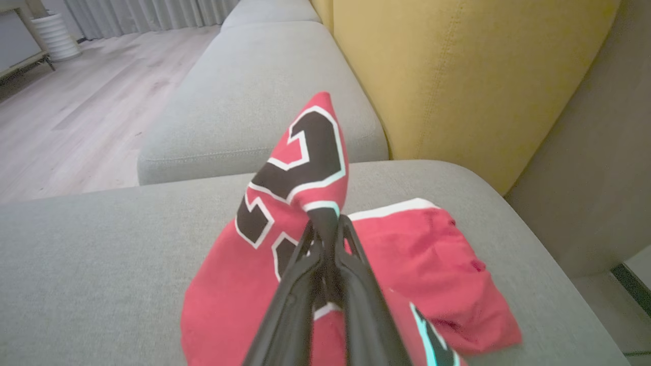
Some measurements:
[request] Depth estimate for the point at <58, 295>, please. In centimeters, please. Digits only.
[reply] 24.4
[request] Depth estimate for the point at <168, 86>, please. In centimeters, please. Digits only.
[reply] 162.7
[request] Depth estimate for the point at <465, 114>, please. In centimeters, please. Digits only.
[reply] 43.0
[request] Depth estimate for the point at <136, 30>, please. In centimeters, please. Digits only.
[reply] 284.8
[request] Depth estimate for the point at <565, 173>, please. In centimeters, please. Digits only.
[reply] 49.0
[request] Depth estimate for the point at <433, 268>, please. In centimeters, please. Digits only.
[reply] 22.1
